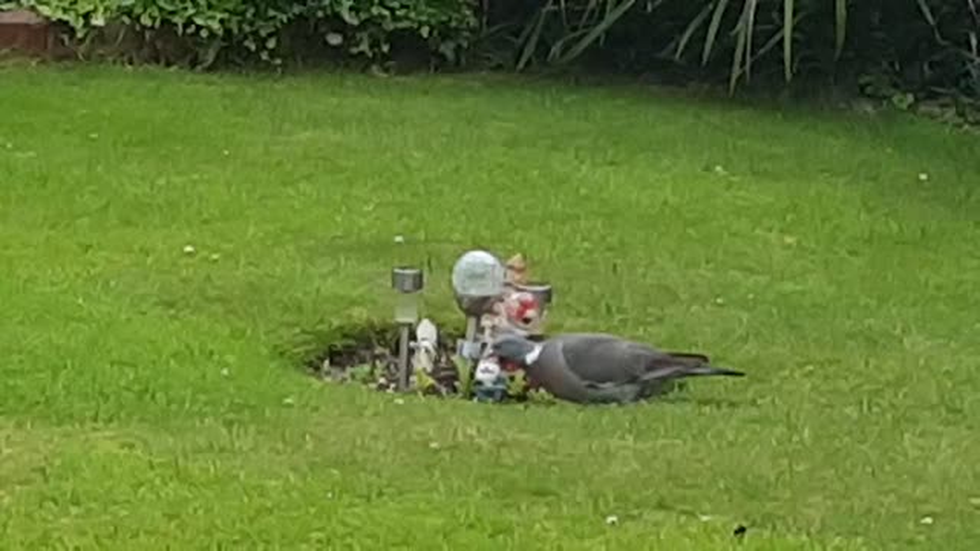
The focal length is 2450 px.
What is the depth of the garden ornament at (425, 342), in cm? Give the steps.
Endpoints: (425, 317), (425, 373)
Actual span: about 13.9 cm
Span in the image = 373 - 317 = 56 px
Distance from the camera = focal length * actual span / span in the image = 2450 * 13.9 / 56 = 608.1 cm
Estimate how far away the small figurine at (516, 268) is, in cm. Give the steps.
Endpoints: (516, 252), (516, 284)
Actual span: about 8.2 cm
Span in the image = 284 - 252 = 32 px
Distance from the camera = focal length * actual span / span in the image = 2450 * 8.2 / 32 = 627.8 cm
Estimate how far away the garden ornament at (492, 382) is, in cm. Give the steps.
Endpoints: (490, 356), (490, 401)
Actual span: about 10.8 cm
Span in the image = 401 - 356 = 45 px
Distance from the camera = focal length * actual span / span in the image = 2450 * 10.8 / 45 = 588.0 cm
